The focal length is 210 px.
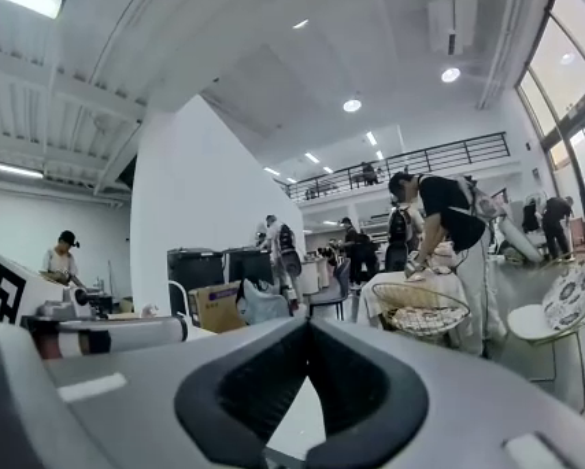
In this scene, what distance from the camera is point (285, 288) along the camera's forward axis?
6.237 ft

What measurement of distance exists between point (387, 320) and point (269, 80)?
6.251m

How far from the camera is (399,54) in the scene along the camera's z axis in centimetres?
366.5

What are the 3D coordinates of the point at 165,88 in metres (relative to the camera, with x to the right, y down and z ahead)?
(-1.234, -1.342, 1.532)

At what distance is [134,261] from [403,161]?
6.898 m

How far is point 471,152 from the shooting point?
4.390 metres

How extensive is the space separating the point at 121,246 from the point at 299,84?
626.7 cm

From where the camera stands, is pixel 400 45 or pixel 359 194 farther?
pixel 359 194

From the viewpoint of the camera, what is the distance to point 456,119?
474.9cm

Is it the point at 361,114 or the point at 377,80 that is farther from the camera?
the point at 361,114

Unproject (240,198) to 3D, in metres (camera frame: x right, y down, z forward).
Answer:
(-0.902, -0.618, 3.493)

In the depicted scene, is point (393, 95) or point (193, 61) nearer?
point (193, 61)

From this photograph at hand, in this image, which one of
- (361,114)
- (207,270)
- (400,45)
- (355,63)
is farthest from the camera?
(361,114)

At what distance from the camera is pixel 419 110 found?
17.884 feet

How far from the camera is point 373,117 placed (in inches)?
243.29

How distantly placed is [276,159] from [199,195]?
267.48 inches

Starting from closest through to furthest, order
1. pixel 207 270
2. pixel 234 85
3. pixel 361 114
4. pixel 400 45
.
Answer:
1. pixel 207 270
2. pixel 400 45
3. pixel 234 85
4. pixel 361 114

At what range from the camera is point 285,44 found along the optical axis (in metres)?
3.794

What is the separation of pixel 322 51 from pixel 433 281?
18.219 feet

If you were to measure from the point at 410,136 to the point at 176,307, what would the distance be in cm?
767.2

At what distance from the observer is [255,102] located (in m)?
5.759

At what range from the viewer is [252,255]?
274.9 cm

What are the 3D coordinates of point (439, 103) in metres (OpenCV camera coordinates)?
(4.683, -4.167, 4.953)
